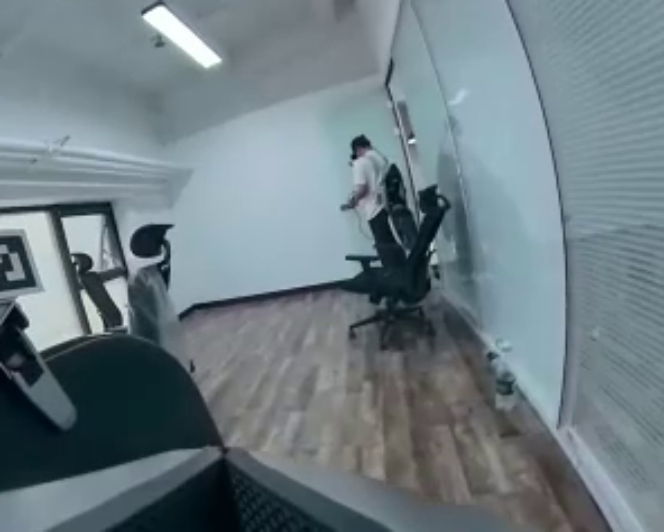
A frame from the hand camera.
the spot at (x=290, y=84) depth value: 4.14 m
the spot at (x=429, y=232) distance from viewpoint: 2.47 m
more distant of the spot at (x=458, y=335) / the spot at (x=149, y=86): the spot at (x=149, y=86)
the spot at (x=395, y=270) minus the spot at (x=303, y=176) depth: -1.61 m
